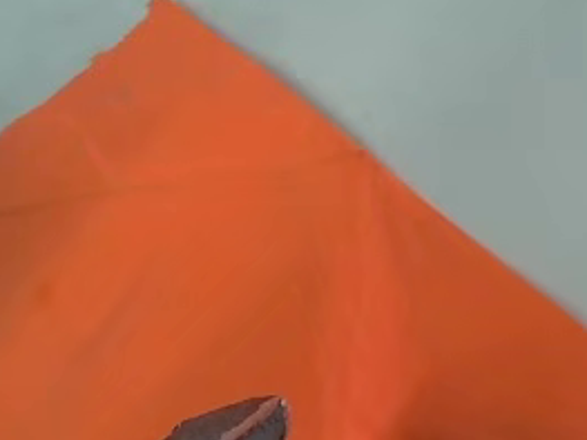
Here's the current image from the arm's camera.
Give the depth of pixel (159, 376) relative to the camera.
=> Roughly 14.3 centimetres
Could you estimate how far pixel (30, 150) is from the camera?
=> Roughly 18.8 centimetres
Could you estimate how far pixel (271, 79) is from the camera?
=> Roughly 16.0 centimetres
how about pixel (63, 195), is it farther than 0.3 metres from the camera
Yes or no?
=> No
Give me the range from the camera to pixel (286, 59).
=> Roughly 15.8 centimetres
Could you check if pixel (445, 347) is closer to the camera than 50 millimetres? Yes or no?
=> No
